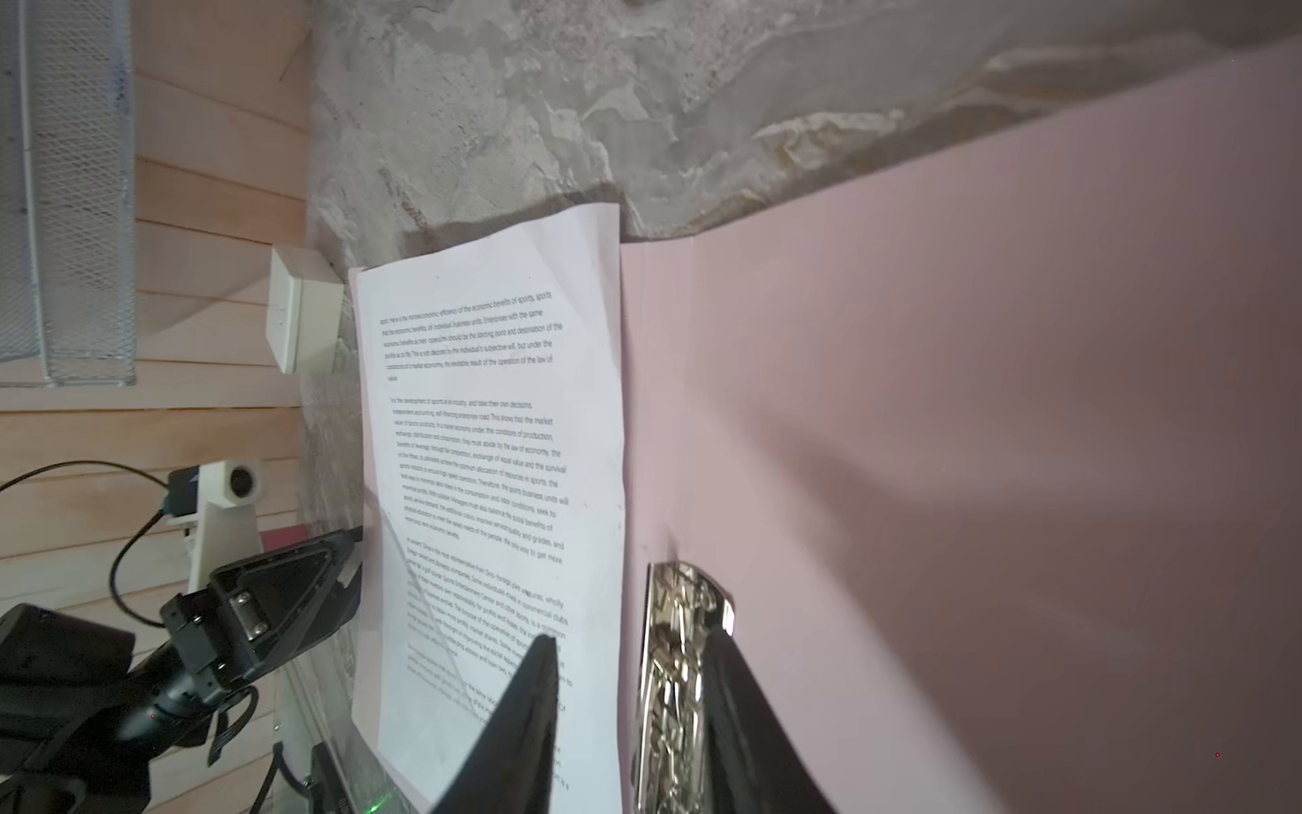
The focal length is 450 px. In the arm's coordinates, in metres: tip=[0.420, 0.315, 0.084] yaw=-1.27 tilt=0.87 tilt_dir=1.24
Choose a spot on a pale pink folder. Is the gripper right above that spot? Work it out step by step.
Pale pink folder: at (965, 374)
Spot straight below the gripper: (755, 574)
Gap right in the picture ≈ 0.052 m
Gap up in the picture ≈ 0.055 m
Picture right, in the arm's axes = (cos(yaw), sin(yaw)) = (cos(-1.27), sin(-1.27)) = (0.296, -0.955)
Picture up, in the arm's axes = (-sin(yaw), cos(yaw)) = (0.955, 0.296)
Move = gap right × picture right + gap up × picture up = 0.052 × (0.296, -0.955) + 0.055 × (0.955, 0.296) = (0.068, -0.033) m
New position = tip + move = (0.420, 0.315) + (0.068, -0.033) = (0.488, 0.282) m
Length of the move = √(0.068² + (-0.033)²) = 0.076 m
Lined up (within 0.02 m)? 0.076 ≥ 0.02, so no
